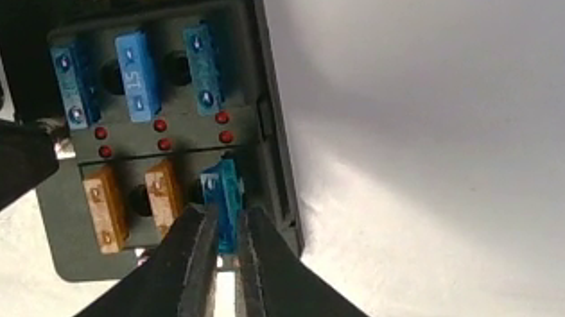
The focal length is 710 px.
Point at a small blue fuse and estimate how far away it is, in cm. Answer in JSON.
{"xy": [76, 85], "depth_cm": 16.0}
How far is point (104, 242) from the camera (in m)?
0.168
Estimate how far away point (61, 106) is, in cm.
18.4
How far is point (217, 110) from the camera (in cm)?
15.8
